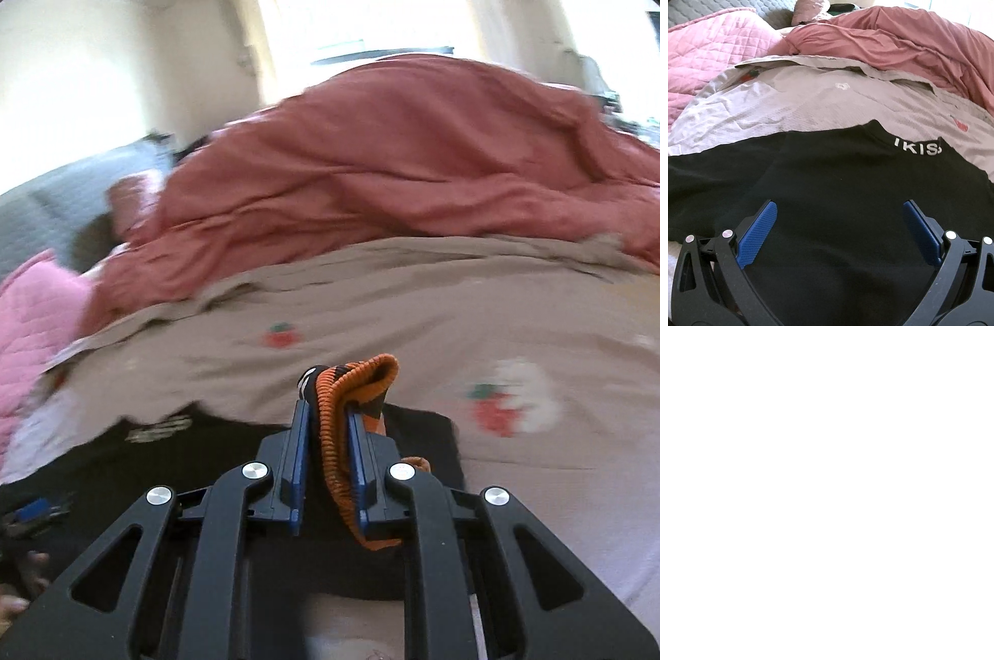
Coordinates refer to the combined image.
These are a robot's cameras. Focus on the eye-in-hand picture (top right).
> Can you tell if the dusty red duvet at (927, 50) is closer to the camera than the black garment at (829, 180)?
no
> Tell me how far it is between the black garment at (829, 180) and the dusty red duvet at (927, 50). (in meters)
0.537 meters
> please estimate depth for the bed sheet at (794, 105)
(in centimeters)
25.8 centimeters
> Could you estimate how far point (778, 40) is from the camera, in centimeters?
44.2 centimeters
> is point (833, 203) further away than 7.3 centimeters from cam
yes
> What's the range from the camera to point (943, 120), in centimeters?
27.4 centimeters
